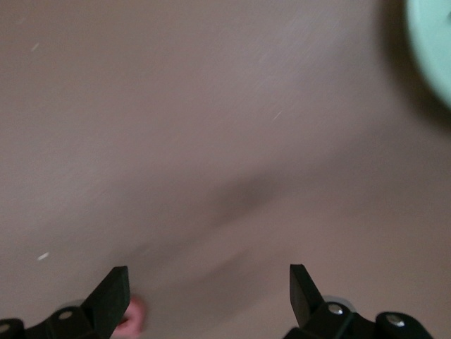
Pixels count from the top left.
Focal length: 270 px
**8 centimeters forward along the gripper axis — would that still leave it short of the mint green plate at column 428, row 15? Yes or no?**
No.

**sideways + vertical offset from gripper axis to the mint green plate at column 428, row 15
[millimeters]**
158 to the right / 168 up

